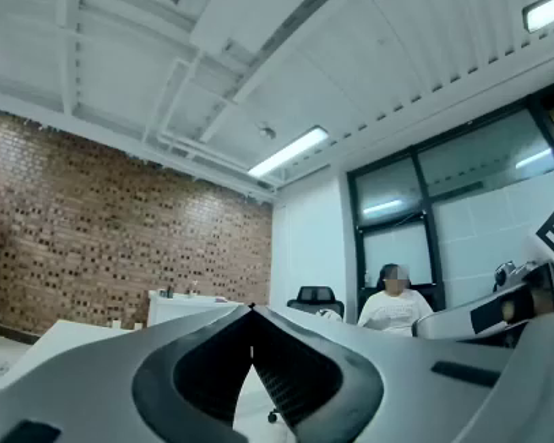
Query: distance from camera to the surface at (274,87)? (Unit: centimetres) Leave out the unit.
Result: 182.9
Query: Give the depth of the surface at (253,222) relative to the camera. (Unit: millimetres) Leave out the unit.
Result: 3254
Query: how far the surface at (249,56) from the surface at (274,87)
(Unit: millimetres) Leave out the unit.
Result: 414
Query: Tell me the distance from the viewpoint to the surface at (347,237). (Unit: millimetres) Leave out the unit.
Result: 2514
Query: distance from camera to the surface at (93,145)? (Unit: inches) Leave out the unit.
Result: 69.4
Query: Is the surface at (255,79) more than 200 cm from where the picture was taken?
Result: no
